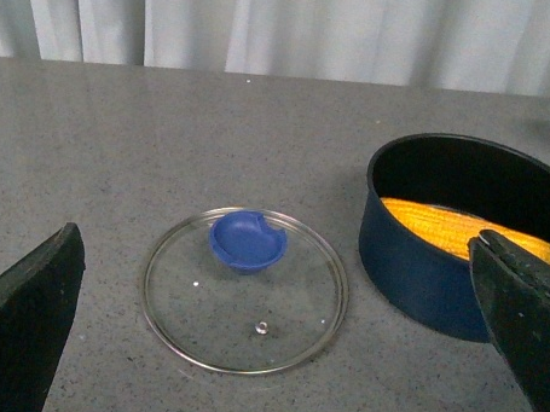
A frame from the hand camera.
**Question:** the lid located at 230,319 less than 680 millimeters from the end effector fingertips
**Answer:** Yes.

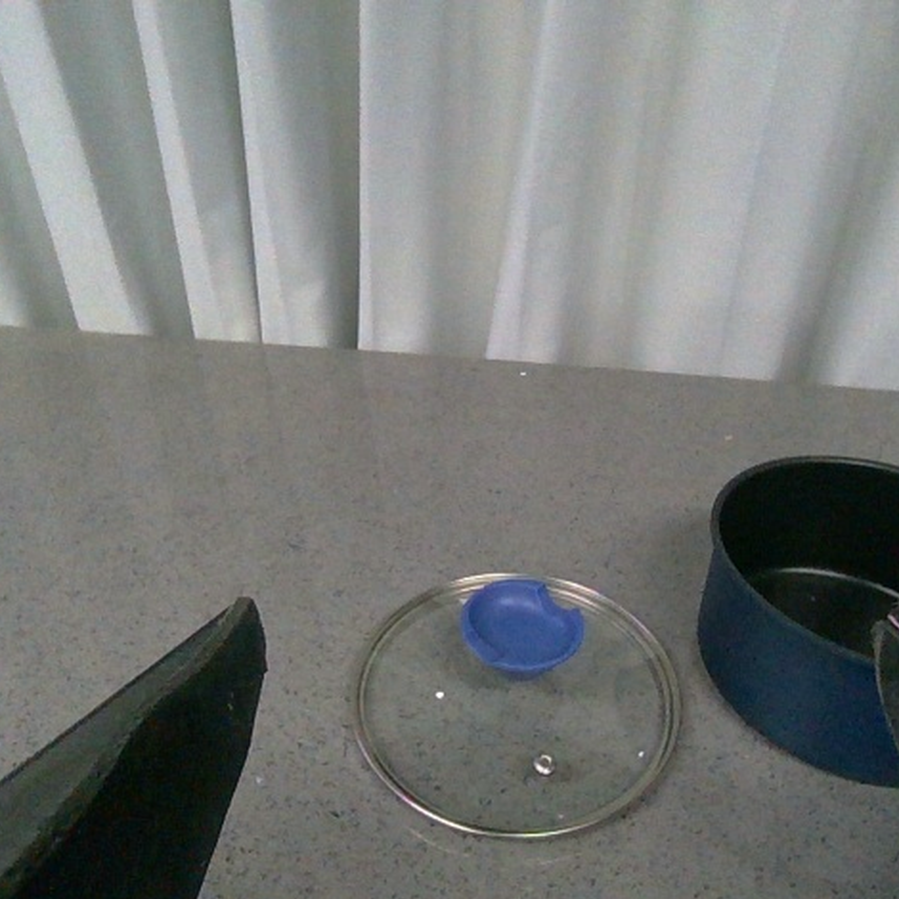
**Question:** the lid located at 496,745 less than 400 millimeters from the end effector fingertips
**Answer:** Yes.

